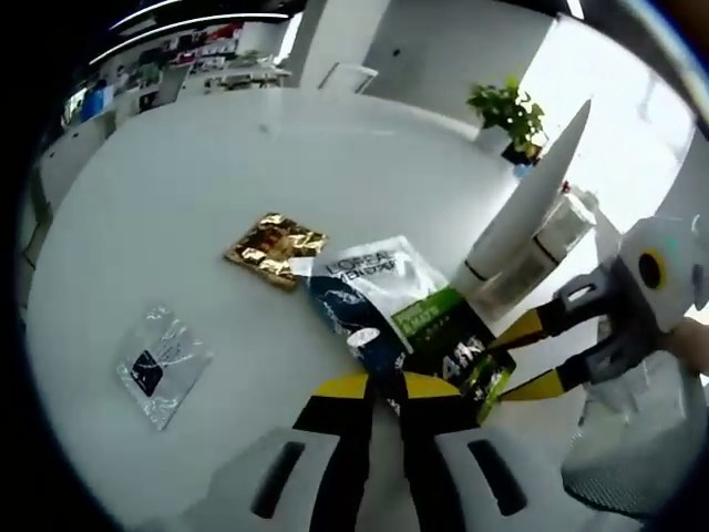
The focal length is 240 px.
Prompt: I'd like to know which is nearer the camera: the gold foil sachet at <274, 248> or the potted plant at <510, 111>. Answer in a sentence.
Response: Depth-wise, of the gold foil sachet at <274, 248> and the potted plant at <510, 111>, the nearer is the gold foil sachet.

Prompt: Tell me how far into the scene the white tube at <526, 211> sits, measured from the camera. Answer in a sentence.
Response: The depth of the white tube at <526, 211> is 0.123 m.

Prompt: Please give distance of the potted plant at <510, 111> from the white tube at <526, 211>. Answer in a sentence.
Response: The Euclidean distance from the potted plant at <510, 111> to the white tube at <526, 211> measures 0.894 m.

Prompt: Is the dark sachet pack at <393, 316> farther from the camera than pixel <345, 356>, or is it the other way around? Answer in a sentence.
Response: Of the dark sachet pack at <393, 316> and pixel <345, 356>, the camera is farther from the dark sachet pack at <393, 316>.

Prompt: Please compare pixel <238, 400> and the white table at <199, 188> and say which is nearer to the camera. Answer in a sentence.
Response: Looking at pixel <238, 400> and the white table at <199, 188>, the camera sits closer to pixel <238, 400>.

Prompt: Distance of pixel <448, 223> from the lens? Answer in a sentence.
Response: Pixel <448, 223> has a depth from the camera of 0.267 m.

Prompt: Looking at this photo, what's the depth of pixel <260, 217>? Answer in a sentence.
Response: From where the picture was taken, pixel <260, 217> is about 0.184 m away.

Prompt: farther from camera: pixel <376, 95> than pixel <287, 372>?
Response: Yes

